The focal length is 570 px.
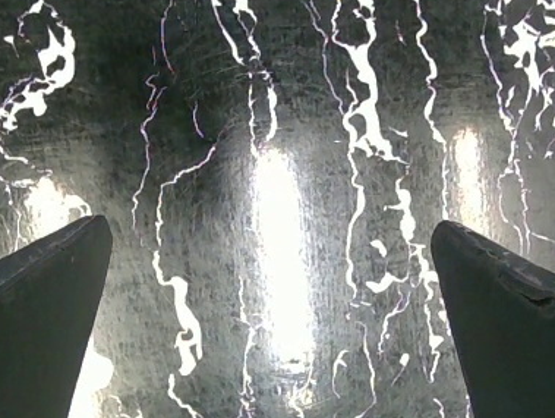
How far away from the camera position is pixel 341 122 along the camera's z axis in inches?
11.70

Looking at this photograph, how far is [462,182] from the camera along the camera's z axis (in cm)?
32.0

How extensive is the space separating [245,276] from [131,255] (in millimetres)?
59

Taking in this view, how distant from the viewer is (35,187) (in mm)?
269

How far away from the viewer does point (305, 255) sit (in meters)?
0.306

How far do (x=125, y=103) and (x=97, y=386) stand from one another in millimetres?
142

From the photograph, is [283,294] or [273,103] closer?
[273,103]

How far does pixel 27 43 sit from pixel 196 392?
19.3cm

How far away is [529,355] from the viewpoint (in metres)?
0.097

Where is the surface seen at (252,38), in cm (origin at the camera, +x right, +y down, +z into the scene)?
(-1.2, -8.5, 27.9)

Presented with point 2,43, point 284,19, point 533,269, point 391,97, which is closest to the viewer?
point 533,269

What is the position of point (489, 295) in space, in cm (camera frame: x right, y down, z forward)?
(4.2, 1.7, 11.4)

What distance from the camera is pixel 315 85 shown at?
0.290m

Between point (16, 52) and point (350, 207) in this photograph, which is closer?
point (16, 52)

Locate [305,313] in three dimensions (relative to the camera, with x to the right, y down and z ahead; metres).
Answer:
(0.015, 0.055, 0.313)

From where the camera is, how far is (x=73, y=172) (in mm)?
271

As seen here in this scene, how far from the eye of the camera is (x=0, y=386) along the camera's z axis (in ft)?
0.314

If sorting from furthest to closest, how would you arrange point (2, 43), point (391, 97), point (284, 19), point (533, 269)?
point (391, 97) → point (284, 19) → point (2, 43) → point (533, 269)

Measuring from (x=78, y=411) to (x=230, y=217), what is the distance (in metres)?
0.123

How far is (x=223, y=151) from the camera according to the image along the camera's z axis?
0.286 m

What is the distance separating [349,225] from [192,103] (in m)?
0.105

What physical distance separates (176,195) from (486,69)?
0.599 ft
